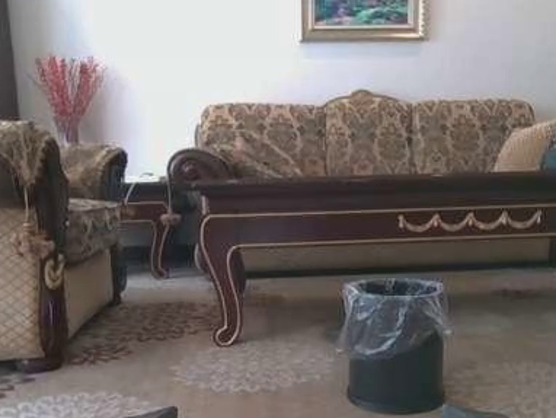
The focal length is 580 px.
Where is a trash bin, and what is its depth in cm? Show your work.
Location: (393, 332)
Opposite edges: (339, 345), (443, 345)
Span in pixels = 443 − 339 = 104 px
Real span ≈ 22.5 cm
Distance from the camera = focal length × real span ÷ span in pixels = 580 × 22.5 ÷ 104 = 125.5 cm
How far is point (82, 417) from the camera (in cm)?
127.8
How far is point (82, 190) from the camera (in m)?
2.172
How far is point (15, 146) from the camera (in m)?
1.350
